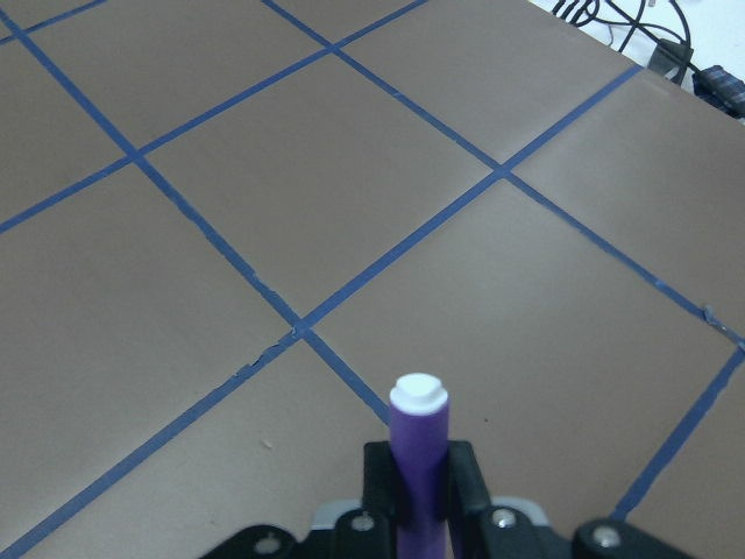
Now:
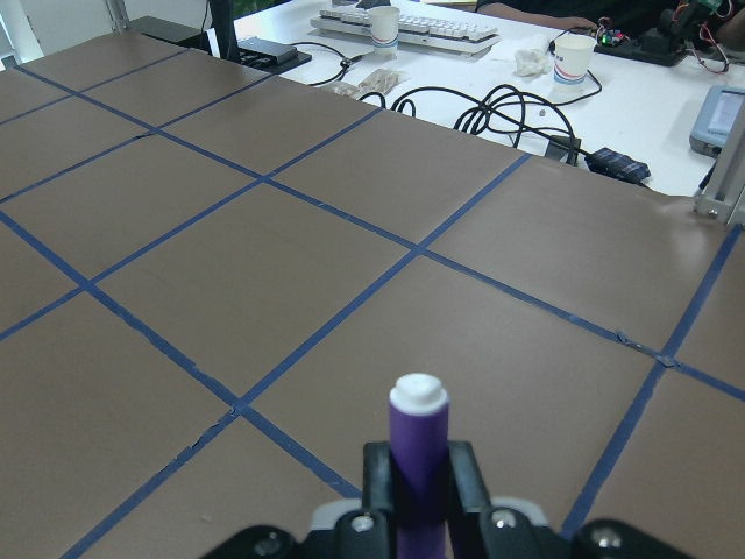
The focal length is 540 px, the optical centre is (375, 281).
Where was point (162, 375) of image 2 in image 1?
[220, 278]
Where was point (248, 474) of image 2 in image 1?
[309, 403]
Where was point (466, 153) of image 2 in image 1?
[564, 52]
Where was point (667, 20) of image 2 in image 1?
out of view
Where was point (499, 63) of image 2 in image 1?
out of view
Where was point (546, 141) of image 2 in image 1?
[653, 45]
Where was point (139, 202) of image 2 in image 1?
[189, 55]
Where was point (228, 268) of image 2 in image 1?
[290, 160]
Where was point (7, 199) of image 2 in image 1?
[38, 28]
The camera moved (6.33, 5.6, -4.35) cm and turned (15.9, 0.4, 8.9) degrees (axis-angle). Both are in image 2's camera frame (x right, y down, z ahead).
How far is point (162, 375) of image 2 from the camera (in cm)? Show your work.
Match in image 1: (220, 278)
Lens distortion: small
Corrected for the turn = (220, 278) rotated by (-15.9, -0.4, -8.9) degrees = (222, 457)
Parallax in y = 457 - 375 = 82 px
Pixels from centre = 457 - 281 = 176 px
Depth = (focal length × move down - pixels from centre × move ahead) / parallax = (540 × 5.6 - 176 × (-4.35)) / 82 = (3024 - (-765.6)) / 82 = 3789.6 / 82 = 46.2 cm
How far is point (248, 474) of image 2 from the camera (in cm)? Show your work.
Match in image 1: (309, 403)
Lens distortion: small
Corrected for the turn = (309, 403) rotated by (-15.9, -0.4, -8.9) degrees = (332, 586)
Parallax in y = 586 - 474 = 112 px
Pixels from centre = 586 - 281 = 305 px
Depth = (focal length × move down - pixels from centre × move ahead) / parallax = (540 × 5.6 - 305 × (-4.35)) / 112 = (3024 - (-1326.75)) / 112 = 4350.75 / 112 = 38.8 cm
